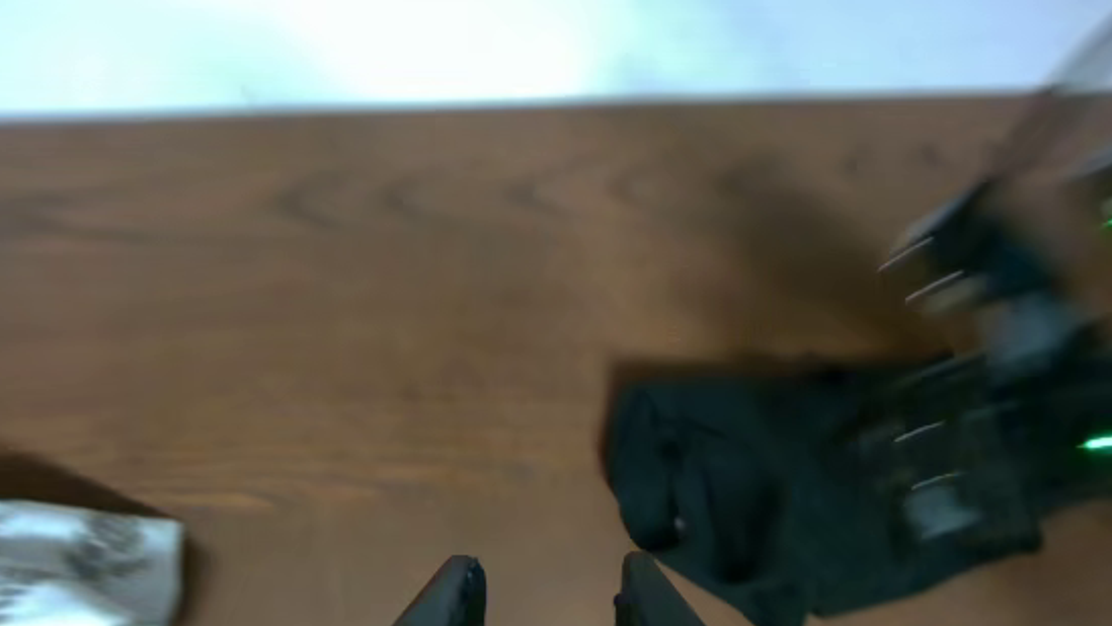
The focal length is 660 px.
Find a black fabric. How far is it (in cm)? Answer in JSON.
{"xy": [756, 511], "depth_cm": 48.5}
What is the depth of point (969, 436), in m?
0.262
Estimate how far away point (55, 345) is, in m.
0.477
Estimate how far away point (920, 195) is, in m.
0.640
